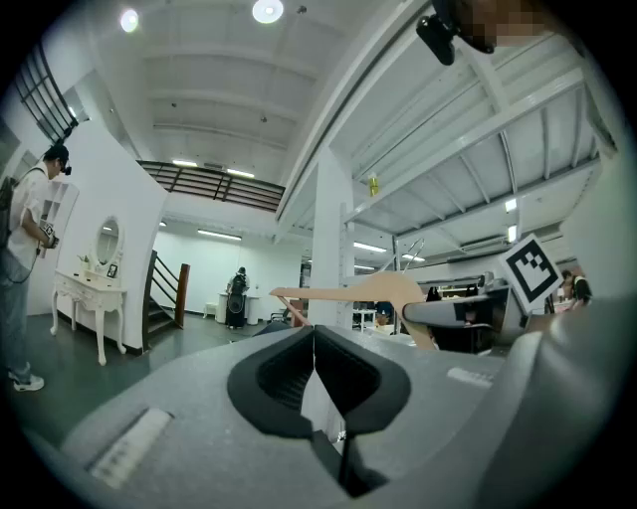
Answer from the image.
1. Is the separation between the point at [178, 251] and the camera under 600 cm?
yes
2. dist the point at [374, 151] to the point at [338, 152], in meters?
0.551 m
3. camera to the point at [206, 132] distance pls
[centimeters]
389.0 cm
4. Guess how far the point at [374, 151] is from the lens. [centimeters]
147.3 cm
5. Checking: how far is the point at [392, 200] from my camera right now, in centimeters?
75.4 cm
